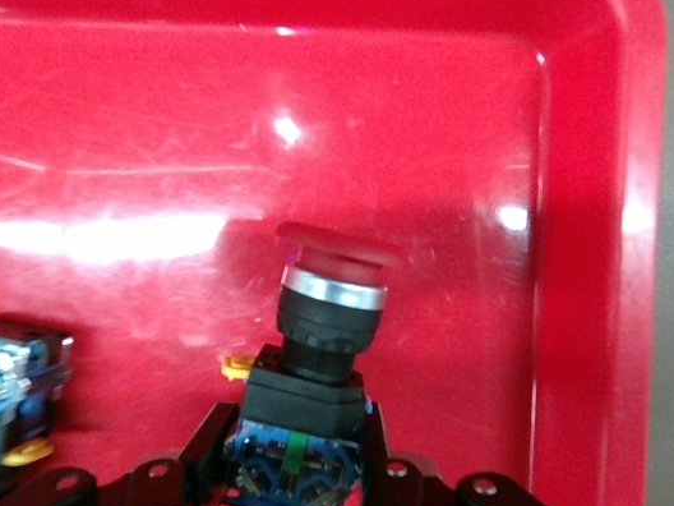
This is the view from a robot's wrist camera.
**Question:** Find the depth of pixel [58, 14]. Round it.
**Answer:** ~0.17 meters

**Question:** Could you estimate how far pixel [65, 168] is from the camera? Round it.
**Answer:** ~0.17 meters

**Question:** Straight-line distance, pixel [449, 42] to pixel [58, 14]? Round it.
**Answer:** ~0.14 meters

**Question:** Which one is more in the foreground, pixel [229, 445] or pixel [449, 42]?
**Answer:** Pixel [229, 445]

